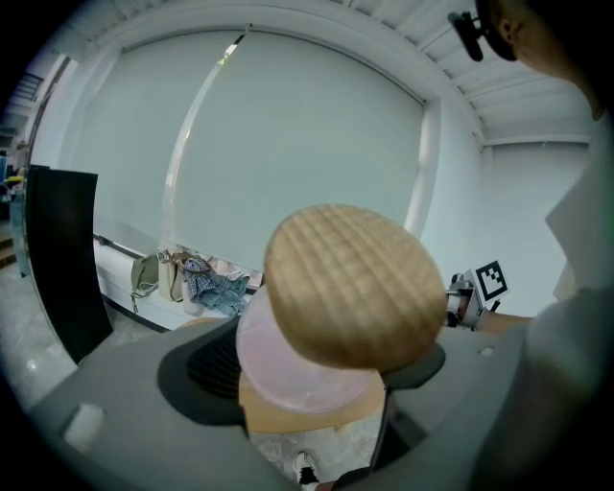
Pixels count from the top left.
What's the distance from my viewpoint to pixel (268,148), in inches? Leave out the unit. Answer: 31.1
So how far is pixel (433,173) from pixel (324,110), in inches? Leave out the unit. Answer: 36.5
In this photo, does pixel (433,173) lie less than 21 in from the point the shot was taken from? (Y/N) Answer: N.
Pixel (384,148) nearer to the lens than pixel (207,302)? (Y/N) Answer: N.
What's the spatial distance between pixel (268,148) and pixel (193,135), in inches? Leave out the unit. Answer: 21.3
Estimate the distance between the camera and pixel (193,135). Report lengths in inches. Leave out the unit. Answer: 26.6
